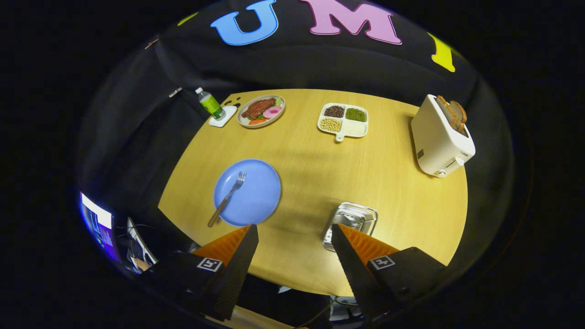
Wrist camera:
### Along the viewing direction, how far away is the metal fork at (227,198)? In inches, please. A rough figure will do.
Somewhere near 15 in.

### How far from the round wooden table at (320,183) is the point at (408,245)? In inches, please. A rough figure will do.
Close to 12 in.

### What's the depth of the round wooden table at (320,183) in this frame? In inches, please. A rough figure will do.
I'd say 15 in.

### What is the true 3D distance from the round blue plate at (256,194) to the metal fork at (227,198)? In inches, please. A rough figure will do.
~3 in

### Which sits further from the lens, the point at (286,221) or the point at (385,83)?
The point at (385,83) is the more distant one.

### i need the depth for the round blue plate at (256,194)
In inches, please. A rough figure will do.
Looks like 15 in.

